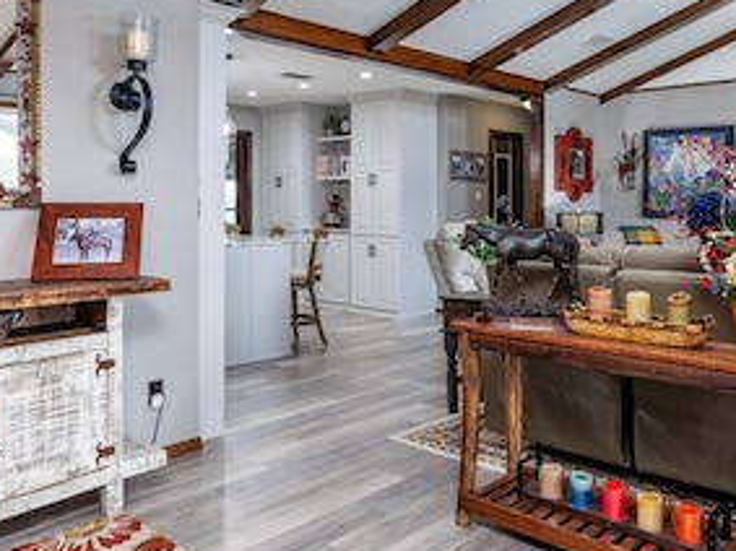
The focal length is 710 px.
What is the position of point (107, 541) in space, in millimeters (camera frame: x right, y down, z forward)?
(-930, 951, 2785)

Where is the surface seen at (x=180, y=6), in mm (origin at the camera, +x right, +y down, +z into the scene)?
(-902, -1323, 3418)

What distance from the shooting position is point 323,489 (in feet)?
10.5

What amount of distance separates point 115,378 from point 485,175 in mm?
6272

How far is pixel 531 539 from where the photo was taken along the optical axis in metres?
2.69

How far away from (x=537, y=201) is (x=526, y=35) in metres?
2.38

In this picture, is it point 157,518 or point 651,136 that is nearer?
point 157,518

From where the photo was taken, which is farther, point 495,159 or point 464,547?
point 495,159

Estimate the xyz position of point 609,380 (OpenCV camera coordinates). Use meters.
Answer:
(1.08, 0.45, 3.11)

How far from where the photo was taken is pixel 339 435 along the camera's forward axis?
3889 mm

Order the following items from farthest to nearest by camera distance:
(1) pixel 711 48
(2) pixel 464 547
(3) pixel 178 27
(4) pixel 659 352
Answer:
(1) pixel 711 48
(3) pixel 178 27
(2) pixel 464 547
(4) pixel 659 352

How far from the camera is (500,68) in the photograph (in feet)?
23.2

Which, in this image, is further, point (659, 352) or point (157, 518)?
point (157, 518)

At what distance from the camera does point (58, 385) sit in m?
2.82

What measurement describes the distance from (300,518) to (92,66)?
2.13 metres

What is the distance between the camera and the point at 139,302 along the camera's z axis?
3444 mm

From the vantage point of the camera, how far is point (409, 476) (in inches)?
130

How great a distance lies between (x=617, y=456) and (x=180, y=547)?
1835 mm

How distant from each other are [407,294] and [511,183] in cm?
236

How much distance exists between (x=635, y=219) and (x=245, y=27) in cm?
566

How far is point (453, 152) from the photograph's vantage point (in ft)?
26.3

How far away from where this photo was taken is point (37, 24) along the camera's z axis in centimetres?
301

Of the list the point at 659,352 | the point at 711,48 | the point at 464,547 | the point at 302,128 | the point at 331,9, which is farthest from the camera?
the point at 302,128
